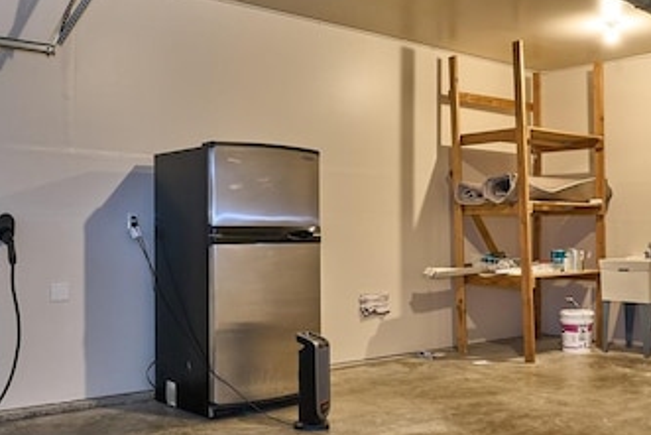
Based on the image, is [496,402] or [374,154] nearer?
[496,402]

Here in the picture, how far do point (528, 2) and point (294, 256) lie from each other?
2.55 m

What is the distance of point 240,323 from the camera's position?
4.59 meters

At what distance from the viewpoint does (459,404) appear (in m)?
4.75

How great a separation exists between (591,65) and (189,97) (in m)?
4.12

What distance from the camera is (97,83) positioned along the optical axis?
16.3 feet

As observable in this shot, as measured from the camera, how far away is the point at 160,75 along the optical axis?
5212 millimetres

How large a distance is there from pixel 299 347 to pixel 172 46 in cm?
227

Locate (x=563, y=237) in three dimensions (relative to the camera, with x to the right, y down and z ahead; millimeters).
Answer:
(2422, 200, 7572)

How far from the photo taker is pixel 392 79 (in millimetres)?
6556

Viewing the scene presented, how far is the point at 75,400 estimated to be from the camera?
4.82 m

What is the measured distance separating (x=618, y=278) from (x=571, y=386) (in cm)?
169

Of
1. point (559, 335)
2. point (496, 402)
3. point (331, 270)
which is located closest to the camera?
point (496, 402)

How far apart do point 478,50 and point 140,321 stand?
3.91m

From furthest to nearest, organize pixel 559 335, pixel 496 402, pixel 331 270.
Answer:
pixel 559 335, pixel 331 270, pixel 496 402

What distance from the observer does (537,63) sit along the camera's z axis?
7.41 m

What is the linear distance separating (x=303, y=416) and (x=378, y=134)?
2913 mm

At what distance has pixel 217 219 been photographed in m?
4.50

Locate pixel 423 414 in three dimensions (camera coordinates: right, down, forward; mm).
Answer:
(594, 1179, 4519)

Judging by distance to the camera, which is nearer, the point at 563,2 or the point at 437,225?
the point at 563,2

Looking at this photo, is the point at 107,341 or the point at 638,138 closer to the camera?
the point at 107,341

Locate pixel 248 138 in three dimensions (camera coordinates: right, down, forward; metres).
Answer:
(-0.55, -0.58, 5.62)

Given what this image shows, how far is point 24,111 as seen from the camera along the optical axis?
185 inches
